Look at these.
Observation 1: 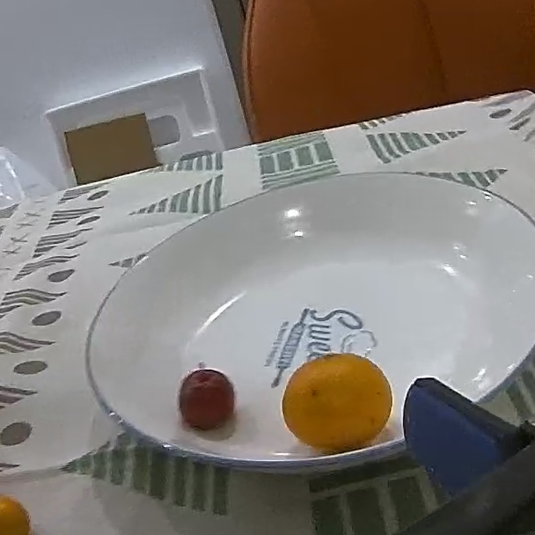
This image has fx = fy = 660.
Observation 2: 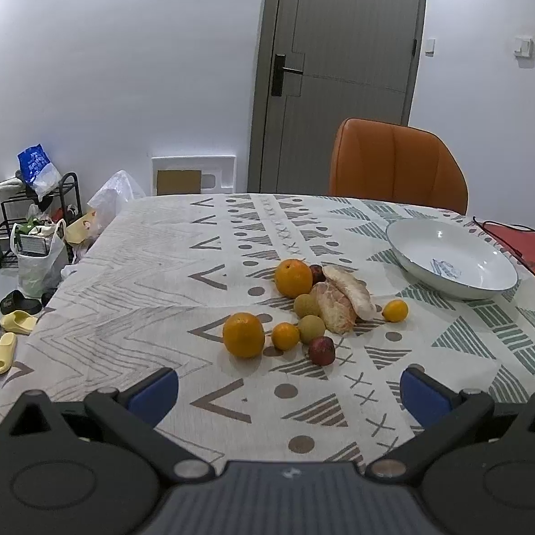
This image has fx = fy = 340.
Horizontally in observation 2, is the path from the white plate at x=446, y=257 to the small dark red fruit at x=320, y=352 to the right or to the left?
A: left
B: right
A
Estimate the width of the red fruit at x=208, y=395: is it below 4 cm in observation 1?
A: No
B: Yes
B
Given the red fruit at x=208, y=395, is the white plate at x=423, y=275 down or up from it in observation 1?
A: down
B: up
B
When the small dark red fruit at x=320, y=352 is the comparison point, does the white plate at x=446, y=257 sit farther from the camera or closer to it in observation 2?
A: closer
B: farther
B
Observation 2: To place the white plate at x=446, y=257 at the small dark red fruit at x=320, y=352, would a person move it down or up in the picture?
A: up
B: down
B
